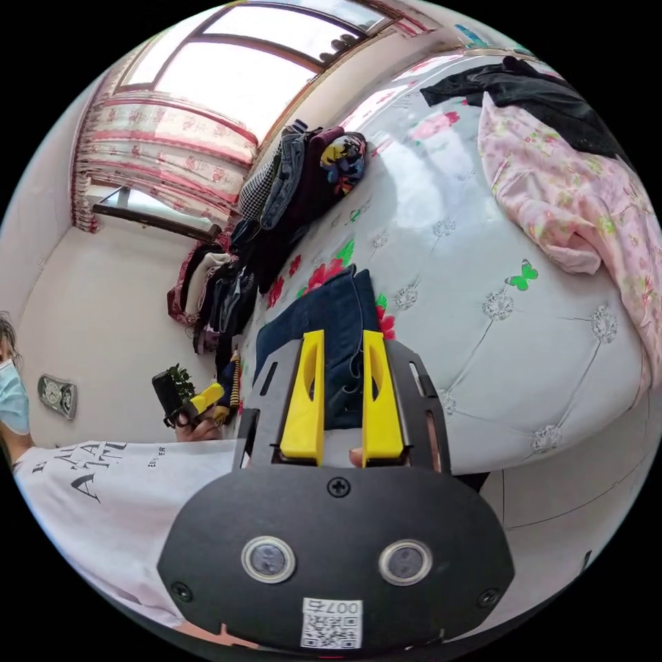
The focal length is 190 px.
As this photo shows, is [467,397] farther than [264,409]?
Yes

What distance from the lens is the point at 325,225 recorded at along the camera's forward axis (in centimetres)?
52.5

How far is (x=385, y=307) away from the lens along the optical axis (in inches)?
10.32

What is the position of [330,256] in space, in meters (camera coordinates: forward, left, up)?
(0.447, -0.001, 0.195)

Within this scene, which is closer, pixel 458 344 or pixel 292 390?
pixel 292 390

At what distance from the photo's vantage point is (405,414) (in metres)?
0.07

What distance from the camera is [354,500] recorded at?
0.132ft

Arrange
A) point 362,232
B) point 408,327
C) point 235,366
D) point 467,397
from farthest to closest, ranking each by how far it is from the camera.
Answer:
1. point 235,366
2. point 362,232
3. point 408,327
4. point 467,397

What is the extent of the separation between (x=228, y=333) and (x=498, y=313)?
121.5 centimetres

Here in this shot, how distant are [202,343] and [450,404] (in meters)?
1.82

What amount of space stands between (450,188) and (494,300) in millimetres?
205

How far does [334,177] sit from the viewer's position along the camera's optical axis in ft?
1.42

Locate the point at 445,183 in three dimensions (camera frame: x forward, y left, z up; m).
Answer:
(0.218, -0.185, 0.244)

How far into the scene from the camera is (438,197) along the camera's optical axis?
226 mm

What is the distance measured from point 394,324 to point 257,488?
0.23 meters

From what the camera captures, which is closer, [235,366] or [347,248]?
[347,248]

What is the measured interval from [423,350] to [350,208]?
1.382 ft

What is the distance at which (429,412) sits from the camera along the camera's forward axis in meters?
0.07

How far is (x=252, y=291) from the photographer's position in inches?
38.97

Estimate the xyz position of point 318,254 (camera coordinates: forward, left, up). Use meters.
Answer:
(0.511, 0.034, 0.229)

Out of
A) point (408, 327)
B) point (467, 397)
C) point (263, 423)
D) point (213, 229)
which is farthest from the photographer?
point (213, 229)

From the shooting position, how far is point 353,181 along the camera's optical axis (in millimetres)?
434

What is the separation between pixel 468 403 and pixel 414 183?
14.50 inches
